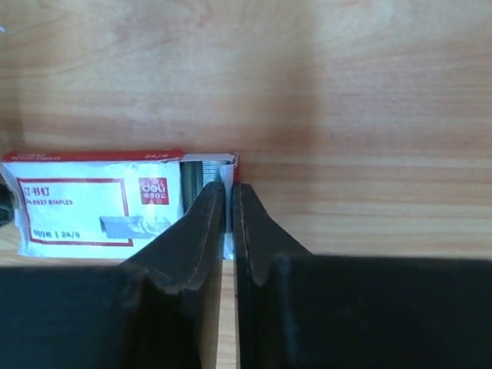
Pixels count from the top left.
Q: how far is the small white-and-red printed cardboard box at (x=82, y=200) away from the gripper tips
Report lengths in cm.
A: I estimate 4.7 centimeters.
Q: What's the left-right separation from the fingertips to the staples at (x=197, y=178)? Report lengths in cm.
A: 0.5 centimeters left, more or less.
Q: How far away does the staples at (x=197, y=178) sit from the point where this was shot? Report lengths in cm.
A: Roughly 14.6 centimeters from the viewpoint.
